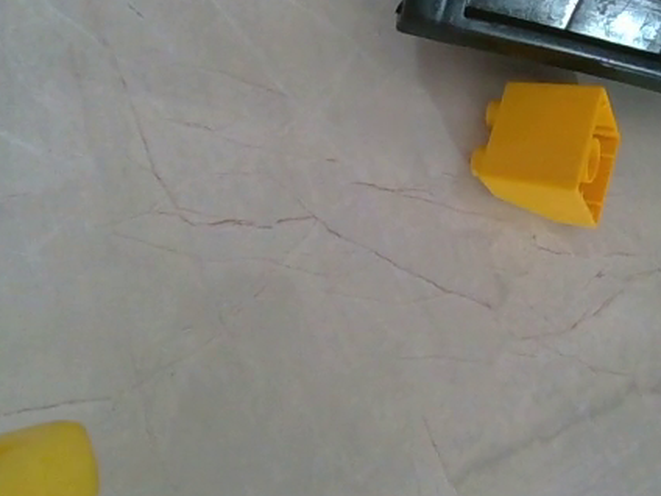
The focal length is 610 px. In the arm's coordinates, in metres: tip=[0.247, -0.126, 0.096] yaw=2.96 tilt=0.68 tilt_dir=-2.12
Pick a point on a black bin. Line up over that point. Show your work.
Black bin: at (591, 2)
Spot straight below the gripper: (318, 399)
Error right in the image ≈ 0.063 m
Error up in the image ≈ 0.103 m
Image right, in the arm's axes = (cos(yaw), sin(yaw)) = (cos(2.96), sin(2.96)) = (-0.984, 0.181)
Image up, in the arm's axes = (-sin(yaw), cos(yaw)) = (-0.181, -0.984)
Move = error right · image right + error up · image up = 0.063 · (-0.984, 0.181) + 0.103 · (-0.181, -0.984) = (-0.081, -0.090) m
Goal = tip + move = (0.247, -0.126) + (-0.081, -0.090) = (0.166, -0.216) m
Length of the move = √((-0.081)² + (-0.090)²) = 0.121 m
Already lined up (within 0.02 m)? 0.121 ≥ 0.02, so no
